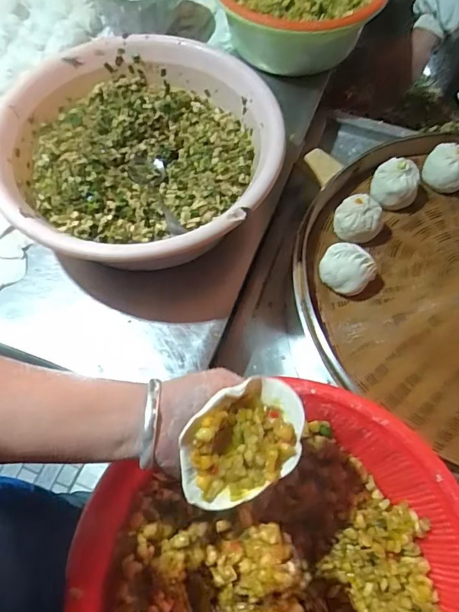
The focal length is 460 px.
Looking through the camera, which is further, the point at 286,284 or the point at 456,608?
the point at 286,284

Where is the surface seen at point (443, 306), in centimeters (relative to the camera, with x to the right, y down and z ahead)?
(27.2, 0.1, 58.8)

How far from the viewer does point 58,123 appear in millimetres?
614

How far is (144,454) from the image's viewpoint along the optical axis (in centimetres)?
31.3

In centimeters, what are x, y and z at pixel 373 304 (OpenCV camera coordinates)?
(18.6, -0.2, 59.7)

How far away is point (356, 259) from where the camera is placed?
1.839 feet

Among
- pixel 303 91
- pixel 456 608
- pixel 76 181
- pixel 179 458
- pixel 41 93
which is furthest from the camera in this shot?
pixel 303 91

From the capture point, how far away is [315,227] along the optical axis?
0.643 m

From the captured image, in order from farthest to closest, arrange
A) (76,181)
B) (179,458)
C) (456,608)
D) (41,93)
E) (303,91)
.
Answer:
(303,91) > (41,93) > (76,181) > (456,608) > (179,458)

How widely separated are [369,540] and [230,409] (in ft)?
0.661

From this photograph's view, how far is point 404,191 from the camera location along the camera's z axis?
2.054 feet

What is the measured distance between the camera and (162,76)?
649 millimetres

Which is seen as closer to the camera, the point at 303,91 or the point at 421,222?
the point at 421,222

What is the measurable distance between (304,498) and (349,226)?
1.124 feet

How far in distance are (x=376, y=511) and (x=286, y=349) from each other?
9.97 inches

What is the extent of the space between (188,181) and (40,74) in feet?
0.783

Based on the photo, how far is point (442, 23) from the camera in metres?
0.796

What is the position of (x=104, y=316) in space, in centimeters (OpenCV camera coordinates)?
(-15.6, 1.3, 57.6)

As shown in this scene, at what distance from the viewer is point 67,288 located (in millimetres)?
596

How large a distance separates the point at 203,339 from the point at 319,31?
0.472 m

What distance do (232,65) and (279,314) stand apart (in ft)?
1.117

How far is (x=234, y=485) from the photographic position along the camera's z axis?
33.6 centimetres

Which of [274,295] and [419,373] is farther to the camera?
[274,295]
